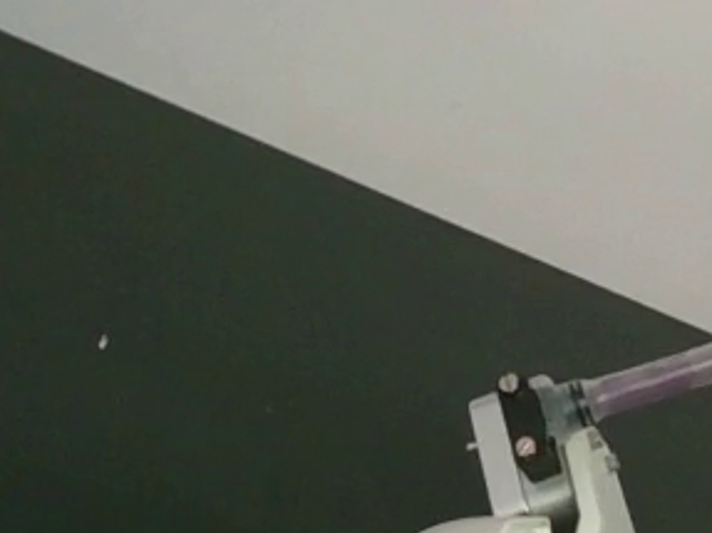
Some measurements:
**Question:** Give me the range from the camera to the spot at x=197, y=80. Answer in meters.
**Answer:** 0.619 meters

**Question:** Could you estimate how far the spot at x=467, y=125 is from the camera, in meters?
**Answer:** 0.609 meters

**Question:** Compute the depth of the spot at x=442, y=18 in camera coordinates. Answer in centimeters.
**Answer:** 57.8 centimeters

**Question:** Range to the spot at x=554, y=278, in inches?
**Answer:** 24.2 inches

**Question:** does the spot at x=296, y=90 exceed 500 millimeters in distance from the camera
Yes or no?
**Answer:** yes

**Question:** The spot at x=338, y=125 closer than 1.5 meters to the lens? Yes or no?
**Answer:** yes

